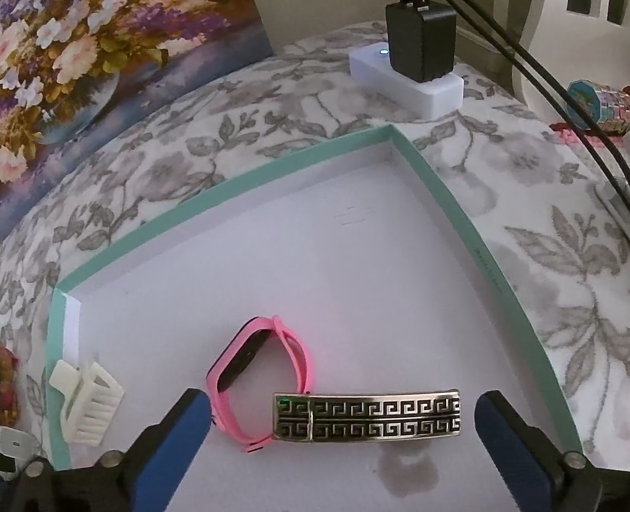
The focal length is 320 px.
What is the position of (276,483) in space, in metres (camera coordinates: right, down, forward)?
(-0.022, 0.110, 0.127)

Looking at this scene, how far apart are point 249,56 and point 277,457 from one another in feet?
1.45

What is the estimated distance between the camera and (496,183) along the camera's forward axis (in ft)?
0.63

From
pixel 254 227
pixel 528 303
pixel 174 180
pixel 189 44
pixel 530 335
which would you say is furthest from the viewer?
pixel 189 44

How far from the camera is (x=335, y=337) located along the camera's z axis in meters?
0.16

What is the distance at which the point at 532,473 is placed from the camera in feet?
0.17

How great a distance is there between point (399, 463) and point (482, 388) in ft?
0.18

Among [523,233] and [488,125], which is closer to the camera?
[523,233]

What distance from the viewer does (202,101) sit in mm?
343

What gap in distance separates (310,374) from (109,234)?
238mm

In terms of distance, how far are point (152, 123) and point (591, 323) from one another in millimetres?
484

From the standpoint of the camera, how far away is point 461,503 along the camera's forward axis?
0.336 feet

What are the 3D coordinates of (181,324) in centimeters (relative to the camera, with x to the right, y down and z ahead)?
(-8.5, 4.1, 18.5)

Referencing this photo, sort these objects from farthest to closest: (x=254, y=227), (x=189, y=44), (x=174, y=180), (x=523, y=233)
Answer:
(x=189, y=44) → (x=174, y=180) → (x=254, y=227) → (x=523, y=233)

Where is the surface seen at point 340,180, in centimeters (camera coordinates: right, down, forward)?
(1.7, -5.2, 21.4)

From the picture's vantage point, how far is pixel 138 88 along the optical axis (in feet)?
1.13

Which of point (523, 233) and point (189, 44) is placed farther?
point (189, 44)

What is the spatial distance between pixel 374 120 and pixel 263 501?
277mm

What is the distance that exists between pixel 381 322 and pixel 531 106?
0.27m

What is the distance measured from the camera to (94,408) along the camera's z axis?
0.15m

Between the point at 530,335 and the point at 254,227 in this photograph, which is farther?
the point at 254,227

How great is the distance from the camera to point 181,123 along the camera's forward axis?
32.5 centimetres

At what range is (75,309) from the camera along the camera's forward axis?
0.706 feet
